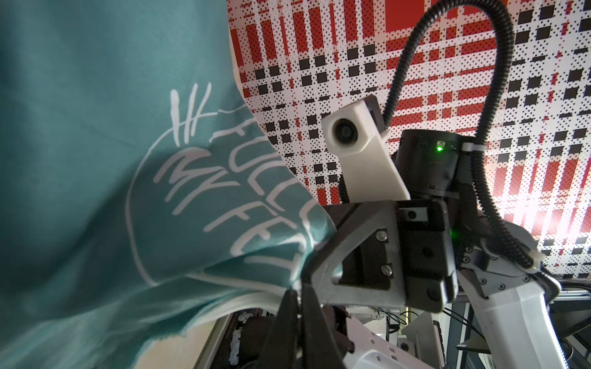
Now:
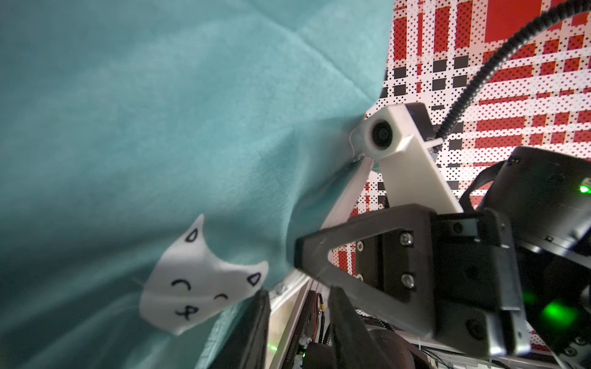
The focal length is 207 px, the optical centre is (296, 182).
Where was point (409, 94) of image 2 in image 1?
[330, 81]
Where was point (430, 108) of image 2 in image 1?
[349, 93]
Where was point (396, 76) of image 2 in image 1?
[317, 64]
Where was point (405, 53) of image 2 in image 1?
[322, 42]
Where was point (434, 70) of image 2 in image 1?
[348, 58]
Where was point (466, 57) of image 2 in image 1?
[373, 46]
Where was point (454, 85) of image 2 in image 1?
[366, 71]
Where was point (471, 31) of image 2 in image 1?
[374, 22]
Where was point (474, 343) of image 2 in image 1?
moved
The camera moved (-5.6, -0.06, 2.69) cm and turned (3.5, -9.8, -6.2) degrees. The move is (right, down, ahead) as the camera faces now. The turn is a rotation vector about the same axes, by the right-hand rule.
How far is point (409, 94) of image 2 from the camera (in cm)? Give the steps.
In image 1: (330, 81)
Lens distortion: small, but non-square pixels can throw off triangulation
Estimated depth ≈ 41.6 cm
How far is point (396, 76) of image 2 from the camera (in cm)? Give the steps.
In image 1: (317, 64)
Lens distortion: small, but non-square pixels can throw off triangulation
Estimated depth ≈ 41.4 cm
